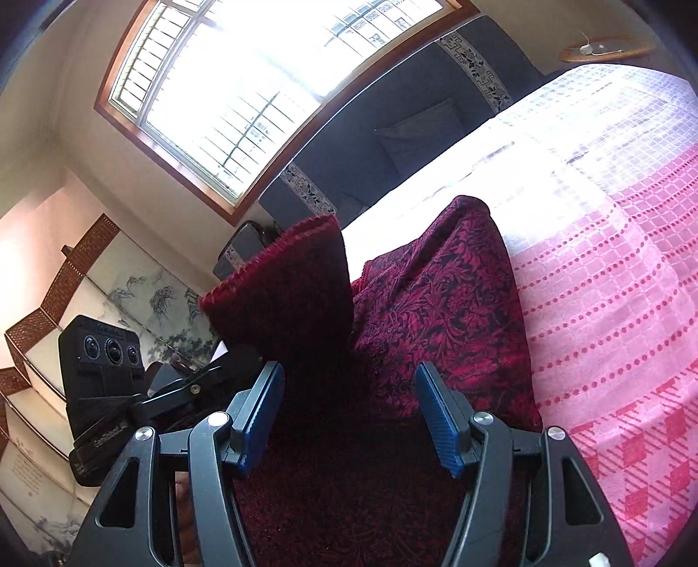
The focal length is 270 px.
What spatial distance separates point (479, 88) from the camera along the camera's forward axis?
29.71 inches

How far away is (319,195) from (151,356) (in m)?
1.723

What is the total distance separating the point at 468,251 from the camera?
0.163 m

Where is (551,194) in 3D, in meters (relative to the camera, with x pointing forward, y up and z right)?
(0.167, 0.087, 0.174)

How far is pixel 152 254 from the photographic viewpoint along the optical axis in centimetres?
177.0

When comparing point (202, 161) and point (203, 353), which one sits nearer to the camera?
point (202, 161)

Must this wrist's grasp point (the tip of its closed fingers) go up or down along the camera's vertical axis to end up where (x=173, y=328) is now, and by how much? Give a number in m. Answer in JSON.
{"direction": "down", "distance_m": 0.226}

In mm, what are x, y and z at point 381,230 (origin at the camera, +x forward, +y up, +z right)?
(384, 96, 48)

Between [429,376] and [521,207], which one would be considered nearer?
[429,376]

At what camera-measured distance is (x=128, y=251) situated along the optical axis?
161.7 cm

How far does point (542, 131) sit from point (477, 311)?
0.908 feet

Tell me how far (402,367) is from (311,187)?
1.307 metres

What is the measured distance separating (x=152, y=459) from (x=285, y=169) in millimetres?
1446

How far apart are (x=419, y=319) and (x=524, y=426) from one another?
0.314 feet

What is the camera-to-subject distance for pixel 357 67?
1059 millimetres

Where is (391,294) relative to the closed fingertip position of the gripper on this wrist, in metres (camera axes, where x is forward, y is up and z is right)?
(0.080, 0.038, 0.033)

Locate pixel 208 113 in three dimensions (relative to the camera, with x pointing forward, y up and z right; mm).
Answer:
(1348, 1272, -972)

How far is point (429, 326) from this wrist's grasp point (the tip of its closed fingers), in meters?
0.059

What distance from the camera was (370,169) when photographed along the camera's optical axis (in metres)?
1.125

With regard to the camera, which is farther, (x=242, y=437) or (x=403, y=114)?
(x=403, y=114)

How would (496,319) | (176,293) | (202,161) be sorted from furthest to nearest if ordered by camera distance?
(176,293), (202,161), (496,319)

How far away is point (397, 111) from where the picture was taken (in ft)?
3.040

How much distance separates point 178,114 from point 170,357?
1.870m

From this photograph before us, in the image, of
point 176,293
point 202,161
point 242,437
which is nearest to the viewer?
point 242,437

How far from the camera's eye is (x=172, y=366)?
144.7cm

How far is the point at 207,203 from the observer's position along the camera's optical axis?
5.306 feet

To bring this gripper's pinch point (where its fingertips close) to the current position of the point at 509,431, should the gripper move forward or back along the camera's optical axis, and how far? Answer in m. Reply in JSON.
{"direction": "back", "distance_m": 0.067}
